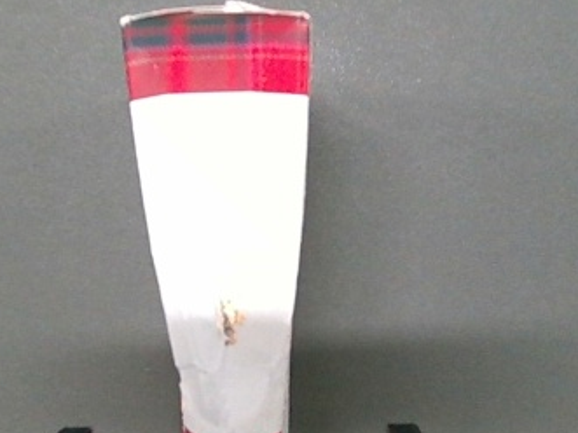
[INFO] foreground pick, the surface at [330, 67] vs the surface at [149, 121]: The surface at [149, 121]
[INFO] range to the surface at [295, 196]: 144 millimetres
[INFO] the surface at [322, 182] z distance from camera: 248 millimetres
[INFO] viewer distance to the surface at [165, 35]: 135 millimetres
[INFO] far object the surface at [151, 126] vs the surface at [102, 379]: The surface at [102, 379]
